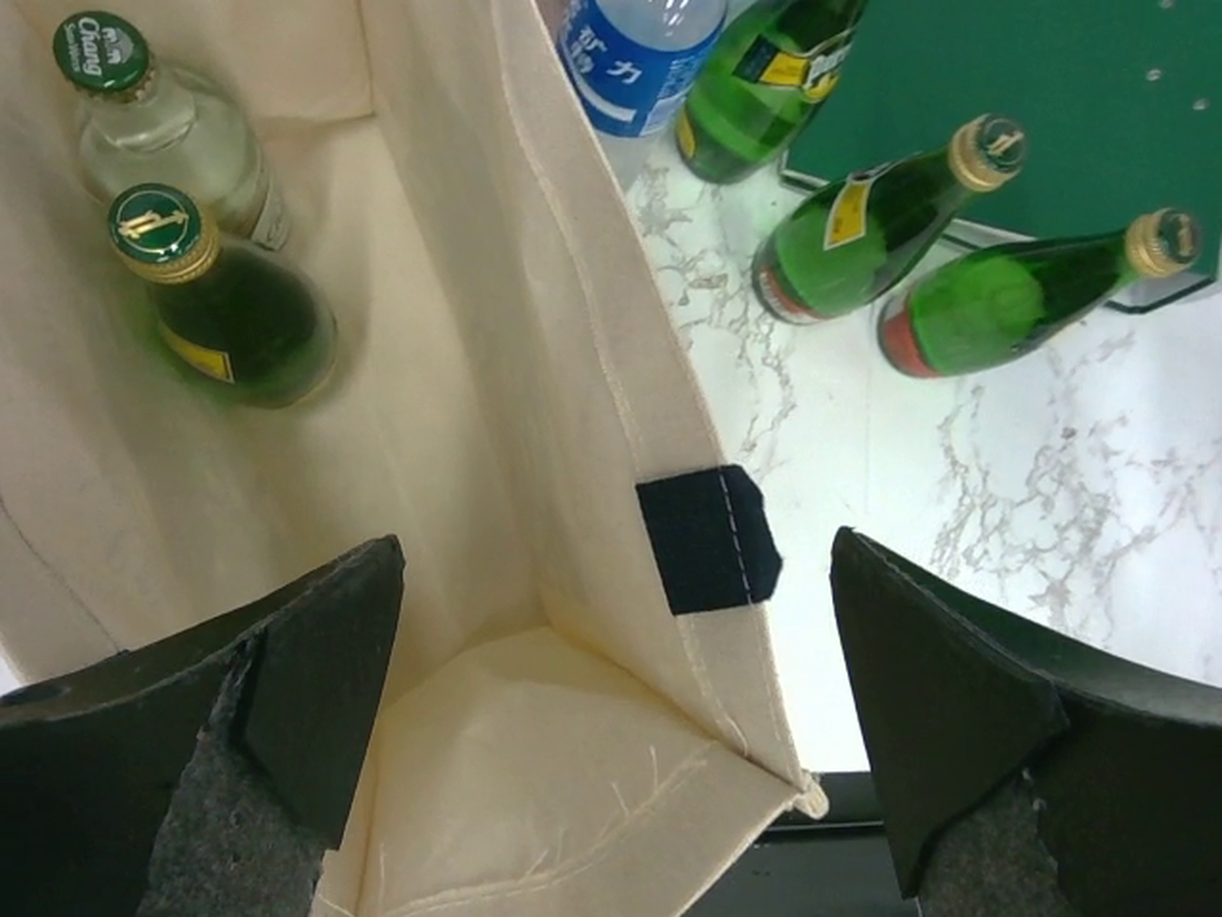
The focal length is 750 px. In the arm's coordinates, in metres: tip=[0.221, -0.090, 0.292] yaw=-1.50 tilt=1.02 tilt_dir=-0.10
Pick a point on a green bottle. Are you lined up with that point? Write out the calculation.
Green bottle: at (999, 300)
Going straight down, the gripper lands at: (491, 554)
Error right in the image ≈ 0.251 m
Error up in the image ≈ 0.129 m
Image right, in the arm's axes = (cos(yaw), sin(yaw)) = (cos(-1.50), sin(-1.50)) = (0.071, -0.997)
Image up, in the arm's axes = (-sin(yaw), cos(yaw)) = (0.997, 0.071)
Move = error right × image right + error up × image up = 0.251 × (0.071, -0.997) + 0.129 × (0.997, 0.071) = (0.146, -0.241) m
New position = tip + move = (0.221, -0.090) + (0.146, -0.241) = (0.367, -0.331) m
Length of the move = √(0.146² + (-0.241)²) = 0.282 m
Lined up (within 0.02 m)? 0.282 ≥ 0.02, so no
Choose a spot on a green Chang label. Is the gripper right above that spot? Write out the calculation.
Green Chang label: at (100, 46)
Going straight down, the gripper lands at: (491, 554)
Error right in the image ≈ -0.141 m
Error up in the image ≈ 0.161 m
Image right, in the arm's axes = (cos(yaw), sin(yaw)) = (cos(-1.50), sin(-1.50)) = (0.071, -0.997)
Image up, in the arm's axes = (-sin(yaw), cos(yaw)) = (0.997, 0.071)
Move = error right × image right + error up × image up = -0.141 × (0.071, -0.997) + 0.161 × (0.997, 0.071) = (0.151, 0.152) m
New position = tip + move = (0.221, -0.090) + (0.151, 0.152) = (0.372, 0.062) m
Length of the move = √(0.151² + 0.152²) = 0.214 m
Lined up (within 0.02 m)? 0.214 ≥ 0.02, so no
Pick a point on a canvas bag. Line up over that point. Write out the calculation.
Canvas bag: at (583, 749)
Going straight down, the gripper lands at: (491, 554)
Error right in the image ≈ 0.013 m
Error up in the image ≈ -0.061 m
Image right, in the arm's axes = (cos(yaw), sin(yaw)) = (cos(-1.50), sin(-1.50)) = (0.071, -0.997)
Image up, in the arm's axes = (-sin(yaw), cos(yaw)) = (0.997, 0.071)
Move = error right × image right + error up × image up = 0.013 × (0.071, -0.997) + (-0.061) × (0.997, 0.071) = (-0.060, -0.017) m
New position = tip + move = (0.221, -0.090) + (-0.060, -0.017) = (0.161, -0.107) m
Length of the move = √((-0.060)² + (-0.017)²) = 0.062 m
Lined up before moving (within 0.02 m)? 0.062 ≥ 0.02, so no
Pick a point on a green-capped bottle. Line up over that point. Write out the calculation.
Green-capped bottle: at (863, 230)
Going straight down, the gripper lands at: (491, 554)
Error right in the image ≈ 0.165 m
Error up in the image ≈ 0.154 m
Image right, in the arm's axes = (cos(yaw), sin(yaw)) = (cos(-1.50), sin(-1.50)) = (0.071, -0.997)
Image up, in the arm's axes = (-sin(yaw), cos(yaw)) = (0.997, 0.071)
Move = error right × image right + error up × image up = 0.165 × (0.071, -0.997) + 0.154 × (0.997, 0.071) = (0.165, -0.154) m
New position = tip + move = (0.221, -0.090) + (0.165, -0.154) = (0.386, -0.244) m
Length of the move = √(0.165² + (-0.154)²) = 0.226 m
Lined up before moving (within 0.02 m)? 0.226 ≥ 0.02, so no
